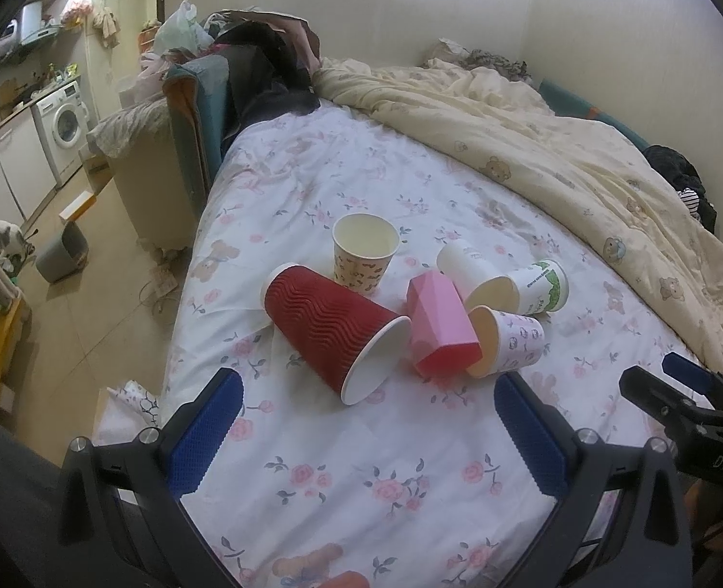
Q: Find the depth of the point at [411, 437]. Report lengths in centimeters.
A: 23.8 centimeters, roughly.
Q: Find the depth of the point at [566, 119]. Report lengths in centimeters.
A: 72.0 centimeters, roughly.
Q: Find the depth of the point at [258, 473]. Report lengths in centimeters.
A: 18.9 centimeters, roughly.
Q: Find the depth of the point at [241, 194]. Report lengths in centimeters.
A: 41.0 centimeters, roughly.
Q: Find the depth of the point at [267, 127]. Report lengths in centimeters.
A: 56.6 centimeters, roughly.
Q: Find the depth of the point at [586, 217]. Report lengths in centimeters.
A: 42.2 centimeters, roughly.
